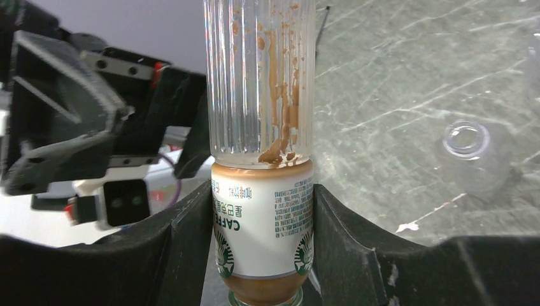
A grasp on the white-green label seen at (263, 206) requires a jaw opening of about 44mm.
The white-green label seen at (263, 206) lies at roughly 111mm from the camera.
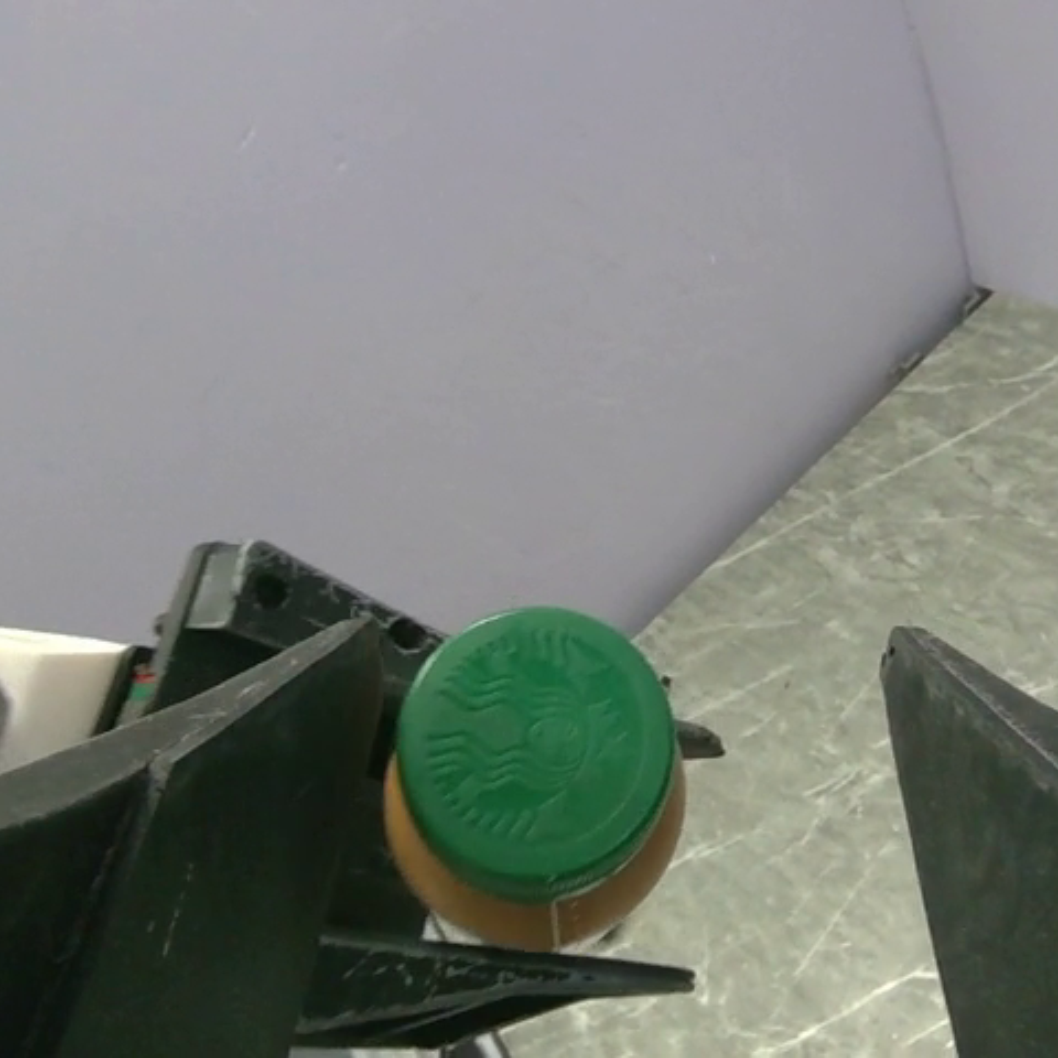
A grasp on the green cap requires a jaw opening of about 38mm.
The green cap lies at roughly 130mm from the camera.
